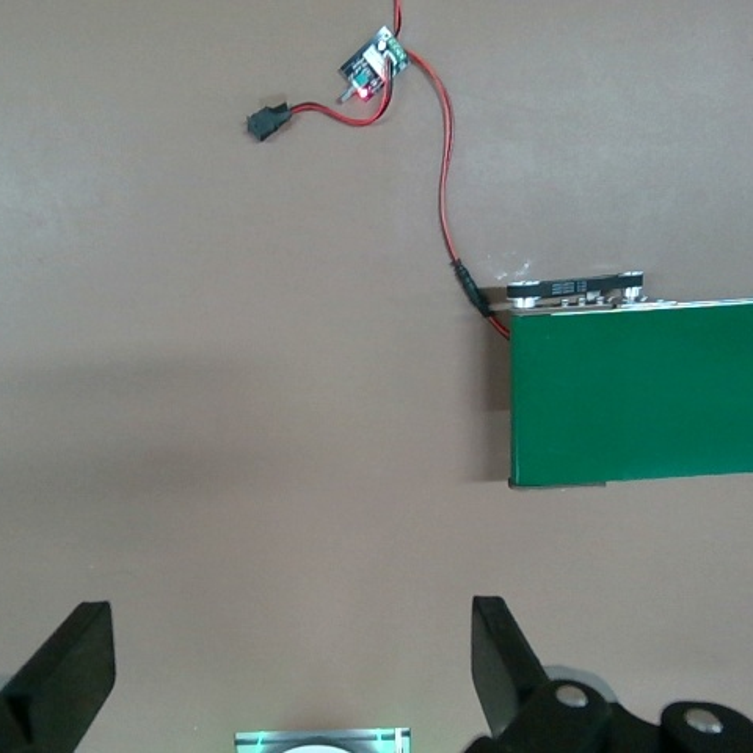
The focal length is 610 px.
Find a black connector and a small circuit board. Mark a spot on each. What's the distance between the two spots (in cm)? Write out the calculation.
Black connector: at (264, 121), depth ≈ 51.8 cm
Small circuit board: at (363, 71), depth ≈ 51.1 cm
Offset across the image ≈ 9.3 cm
Depth offset = 51.8 - 51.1 = 0.7 cm
Distance = √(offset across the image² + depth offset²) = √(9.3² + 0.7²) = 9.3 cm
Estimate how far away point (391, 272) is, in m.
0.556
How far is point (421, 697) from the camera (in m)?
0.656
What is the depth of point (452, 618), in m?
0.634
